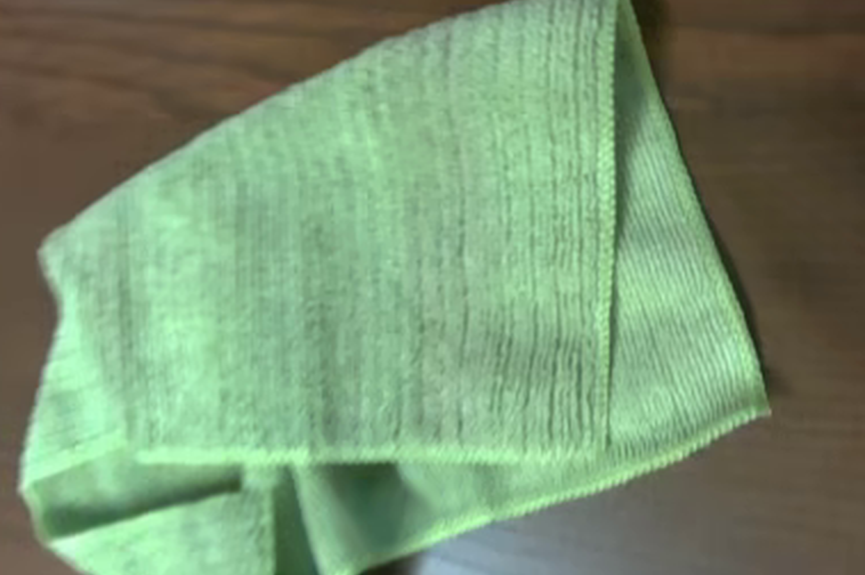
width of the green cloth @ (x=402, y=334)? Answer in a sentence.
To fit around the green cloth @ (x=402, y=334), the fingers should spread 0.159 m.
